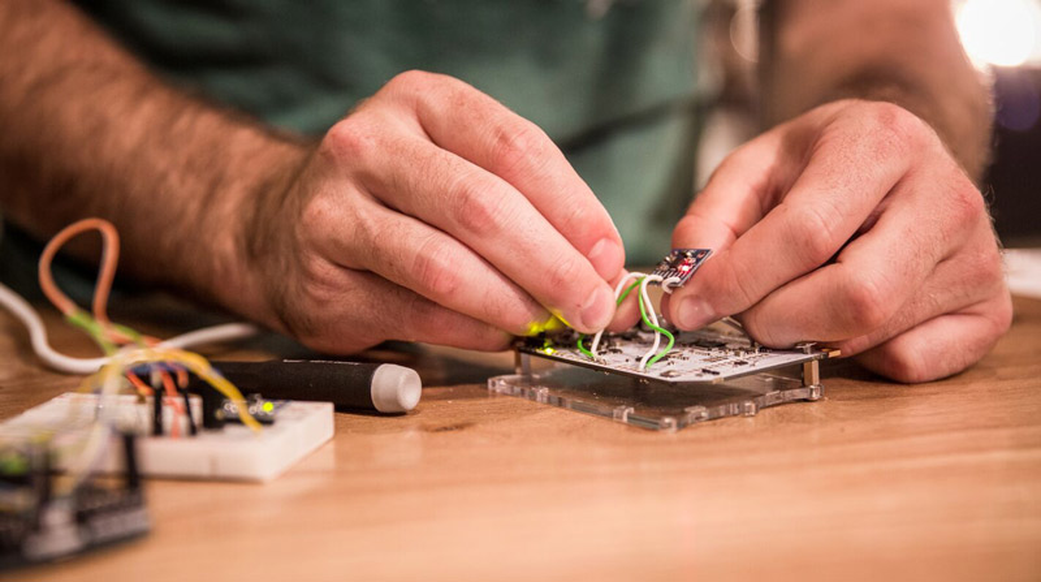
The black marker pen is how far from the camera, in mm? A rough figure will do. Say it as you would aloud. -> Four hundred forty millimetres.
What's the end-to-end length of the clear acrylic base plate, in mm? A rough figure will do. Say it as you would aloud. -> One hundred eighteen millimetres.
